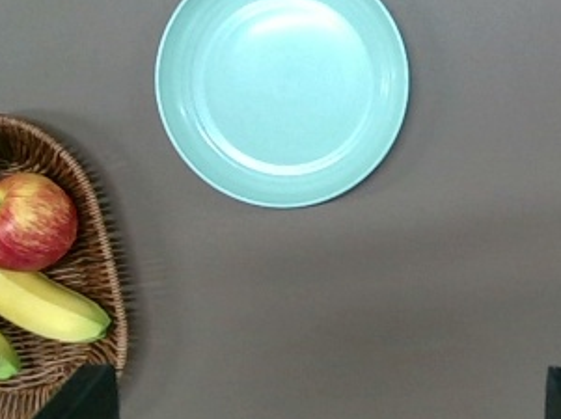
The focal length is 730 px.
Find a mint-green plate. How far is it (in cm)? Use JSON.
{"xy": [282, 67], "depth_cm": 57.9}
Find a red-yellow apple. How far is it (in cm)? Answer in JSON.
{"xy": [21, 226], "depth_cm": 52.7}
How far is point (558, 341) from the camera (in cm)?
59.0
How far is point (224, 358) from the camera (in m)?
0.60
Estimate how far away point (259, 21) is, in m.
0.58
